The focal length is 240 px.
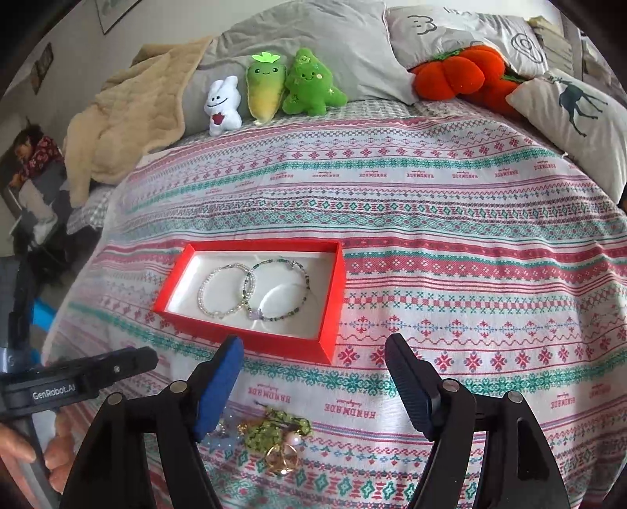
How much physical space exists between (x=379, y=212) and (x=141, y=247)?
0.396m

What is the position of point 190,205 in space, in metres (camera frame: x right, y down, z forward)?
(-0.214, -0.120, 0.365)

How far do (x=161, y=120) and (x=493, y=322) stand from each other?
100.4 centimetres

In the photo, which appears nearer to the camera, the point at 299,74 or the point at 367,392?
the point at 367,392

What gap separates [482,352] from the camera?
165mm

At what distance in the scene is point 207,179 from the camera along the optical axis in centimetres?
41.6

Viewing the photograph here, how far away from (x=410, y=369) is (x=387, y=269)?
16.0 centimetres

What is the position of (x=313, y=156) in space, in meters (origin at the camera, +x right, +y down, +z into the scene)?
(-0.003, -0.194, 0.360)

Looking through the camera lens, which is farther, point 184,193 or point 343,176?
point 184,193

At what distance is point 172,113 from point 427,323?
90.4 centimetres

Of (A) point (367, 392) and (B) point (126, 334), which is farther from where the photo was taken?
(B) point (126, 334)

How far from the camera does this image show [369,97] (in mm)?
545

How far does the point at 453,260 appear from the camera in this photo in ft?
0.728

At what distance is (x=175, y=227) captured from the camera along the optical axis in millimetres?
337

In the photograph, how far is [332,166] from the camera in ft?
1.137

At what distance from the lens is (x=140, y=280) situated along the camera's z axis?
0.953 ft

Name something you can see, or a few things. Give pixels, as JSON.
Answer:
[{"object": "beige blanket", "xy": [125, 114]}, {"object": "orange plush", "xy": [463, 74]}, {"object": "green bead bracelet", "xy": [278, 290]}, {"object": "white bead bracelet", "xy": [220, 290]}]

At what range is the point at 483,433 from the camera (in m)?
0.127
